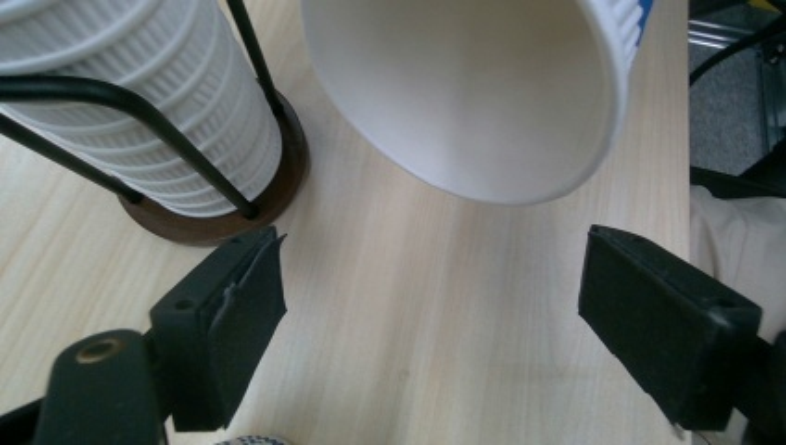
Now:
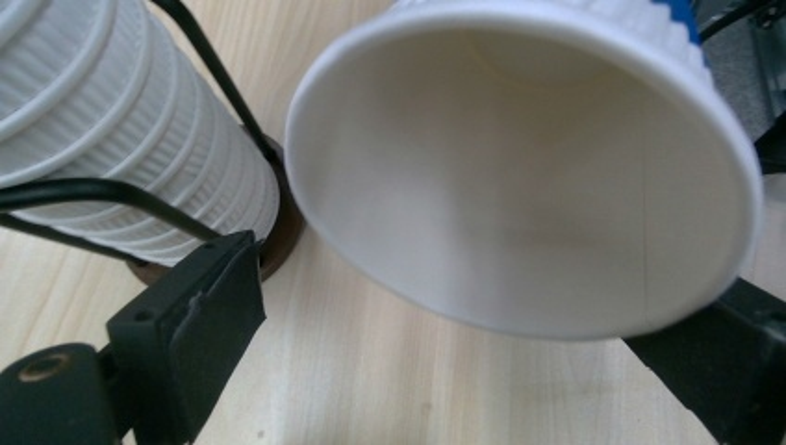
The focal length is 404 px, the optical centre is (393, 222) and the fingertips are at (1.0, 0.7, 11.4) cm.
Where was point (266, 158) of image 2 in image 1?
[272, 111]
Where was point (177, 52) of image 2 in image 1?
out of view
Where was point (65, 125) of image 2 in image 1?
[82, 17]
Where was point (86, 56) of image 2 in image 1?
out of view
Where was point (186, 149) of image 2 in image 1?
[198, 74]
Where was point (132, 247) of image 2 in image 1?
[126, 173]
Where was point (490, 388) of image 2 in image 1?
[469, 361]
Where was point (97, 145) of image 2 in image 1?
[111, 47]
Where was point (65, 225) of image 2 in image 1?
[66, 134]
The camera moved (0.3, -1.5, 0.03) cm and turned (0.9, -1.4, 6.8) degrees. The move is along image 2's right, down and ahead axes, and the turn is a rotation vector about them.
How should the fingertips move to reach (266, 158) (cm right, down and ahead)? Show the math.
In image 1: (272, 111)
Lens distortion: small
Without the rotation = (272, 111) rotated by (-0.9, 1.4, -6.8) degrees = (271, 133)
Shift in y = 133 - 158 = -25 px
Pixels from centre = 133 - 222 = -89 px
Depth = (focal length × move down - pixels from centre × move ahead) / shift = (404 × (-1.5) - (-89) × 0.03) / (-25) = (-606 - (-2.67)) / (-25) = -603.33 / (-25) = 24.1 cm
Right of the camera = (x - centre x) × depth / focal length = (266 - 393) × 24.1 / 404 = -7.6 cm
Down from the camera = (y - centre y) × depth / focal length = (158 - 222) × 24.1 / 404 = -3.8 cm
From the fingertips = (right, down, depth) - fingertips = (-7.6, -3.8, 24.1) - (1.0, 0.7, 11.4) = (-8.6, -4.5, 12.7) cm
Would the fingertips close on that exact spot? no
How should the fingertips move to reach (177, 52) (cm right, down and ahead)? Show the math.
In image 1: out of view, so can't triangulate
Depth ≈ 13.4 cm
Right of the camera = (x - centre x) × depth / focal length = (177 - 393) × 13.4 / 404 = -7.2 cm
Down from the camera = (y - centre y) × depth / focal length = (52 - 222) × 13.4 / 404 = -5.6 cm
From the fingertips = (right, down, depth) - fingertips = (-7.2, -5.6, 13.4) - (1.0, 0.7, 11.4) = (-8.2, -6.3, 2.0) cm
Would the fingertips close on that exact spot? no
